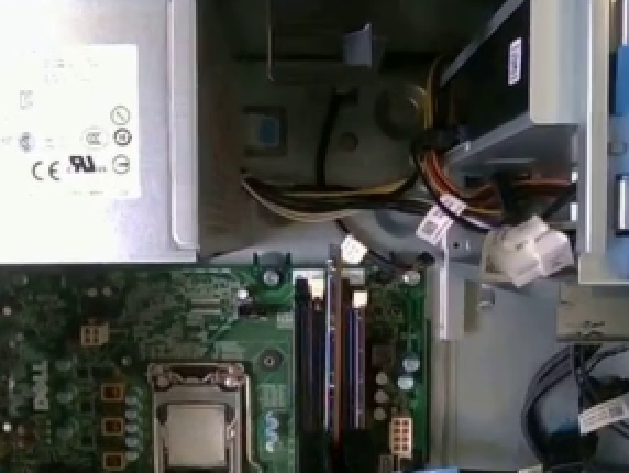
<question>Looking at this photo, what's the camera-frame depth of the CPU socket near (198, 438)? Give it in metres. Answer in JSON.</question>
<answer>{"estimate_m": 0.306}</answer>
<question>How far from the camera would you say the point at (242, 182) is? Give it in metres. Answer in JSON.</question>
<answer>{"estimate_m": 0.295}</answer>
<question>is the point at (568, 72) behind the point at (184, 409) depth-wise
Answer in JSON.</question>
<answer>{"estimate": false}</answer>
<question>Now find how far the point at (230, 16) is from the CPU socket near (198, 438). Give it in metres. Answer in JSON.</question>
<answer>{"estimate_m": 0.206}</answer>
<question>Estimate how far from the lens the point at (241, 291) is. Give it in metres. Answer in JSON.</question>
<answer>{"estimate_m": 0.305}</answer>
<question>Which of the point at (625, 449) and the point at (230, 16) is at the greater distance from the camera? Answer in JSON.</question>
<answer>{"estimate": "point at (625, 449)"}</answer>
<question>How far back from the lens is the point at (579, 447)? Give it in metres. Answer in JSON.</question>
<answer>{"estimate_m": 0.301}</answer>
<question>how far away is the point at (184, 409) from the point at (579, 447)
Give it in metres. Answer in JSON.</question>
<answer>{"estimate_m": 0.200}</answer>
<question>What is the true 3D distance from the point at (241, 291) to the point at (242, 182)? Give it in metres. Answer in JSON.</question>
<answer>{"estimate_m": 0.055}</answer>
